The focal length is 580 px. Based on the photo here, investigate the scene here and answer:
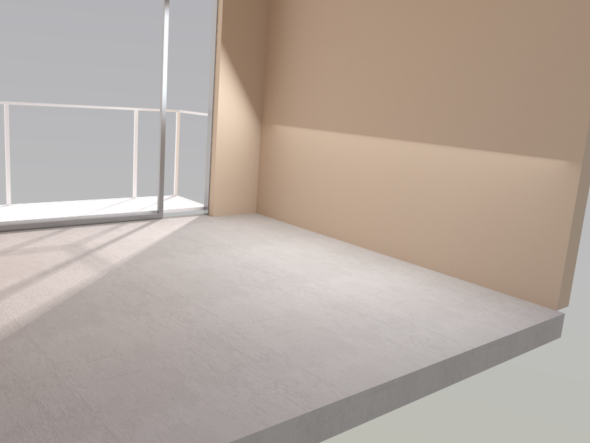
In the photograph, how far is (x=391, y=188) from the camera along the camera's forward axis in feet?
16.6

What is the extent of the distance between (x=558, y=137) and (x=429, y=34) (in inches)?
53.7

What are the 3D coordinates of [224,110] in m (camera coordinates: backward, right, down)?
(-6.06, -0.74, -1.17)

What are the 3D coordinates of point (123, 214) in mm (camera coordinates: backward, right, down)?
(-5753, -1716, -72)

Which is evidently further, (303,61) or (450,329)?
(303,61)

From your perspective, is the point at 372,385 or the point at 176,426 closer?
the point at 176,426

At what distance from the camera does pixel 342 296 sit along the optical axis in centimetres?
400

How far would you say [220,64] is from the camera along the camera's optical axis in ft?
19.4

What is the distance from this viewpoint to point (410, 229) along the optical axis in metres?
4.95

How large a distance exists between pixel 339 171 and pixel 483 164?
1.53 m

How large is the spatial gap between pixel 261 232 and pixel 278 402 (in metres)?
3.23

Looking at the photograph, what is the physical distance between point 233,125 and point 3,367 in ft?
13.0

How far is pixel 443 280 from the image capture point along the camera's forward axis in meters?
4.56

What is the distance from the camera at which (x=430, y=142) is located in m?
4.73

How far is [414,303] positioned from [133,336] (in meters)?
1.89

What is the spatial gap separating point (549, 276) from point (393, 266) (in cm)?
122

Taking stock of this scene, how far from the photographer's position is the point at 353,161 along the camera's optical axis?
213 inches

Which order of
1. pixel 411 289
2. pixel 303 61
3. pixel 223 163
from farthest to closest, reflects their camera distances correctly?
pixel 223 163 > pixel 303 61 > pixel 411 289

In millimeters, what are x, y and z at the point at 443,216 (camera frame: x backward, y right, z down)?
(-4689, 1199, -43)

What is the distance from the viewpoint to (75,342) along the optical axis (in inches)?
117

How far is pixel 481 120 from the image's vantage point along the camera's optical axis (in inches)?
172

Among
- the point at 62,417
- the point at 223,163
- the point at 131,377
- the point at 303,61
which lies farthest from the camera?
the point at 223,163
